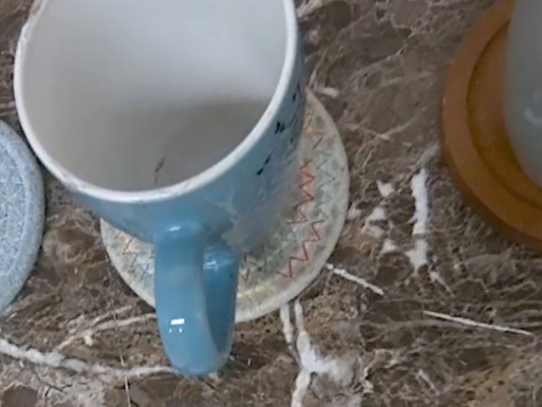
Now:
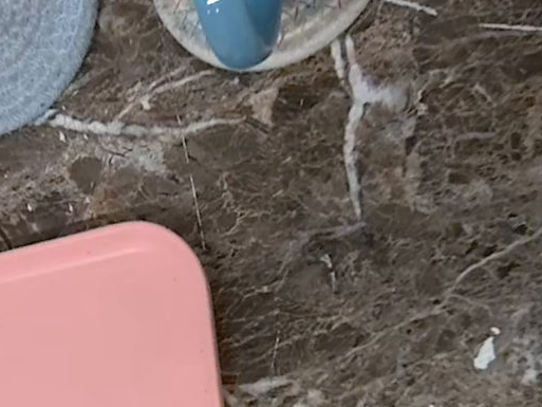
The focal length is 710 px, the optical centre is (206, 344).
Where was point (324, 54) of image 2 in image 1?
[273, 316]
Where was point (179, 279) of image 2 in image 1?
out of view
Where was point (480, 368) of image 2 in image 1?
out of view
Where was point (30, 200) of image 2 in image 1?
out of view
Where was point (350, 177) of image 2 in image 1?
out of view
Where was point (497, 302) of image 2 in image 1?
out of view
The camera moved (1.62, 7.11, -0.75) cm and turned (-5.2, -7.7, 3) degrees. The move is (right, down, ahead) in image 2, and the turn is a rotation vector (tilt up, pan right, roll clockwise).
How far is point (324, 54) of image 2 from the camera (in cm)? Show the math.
Match in image 1: (273, 316)
Lens distortion: small, but non-square pixels can throw off triangulation
Estimated depth: about 28.6 cm
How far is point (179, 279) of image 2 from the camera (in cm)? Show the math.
Match in image 1: out of view, so can't triangulate
Estimated depth: about 29.3 cm
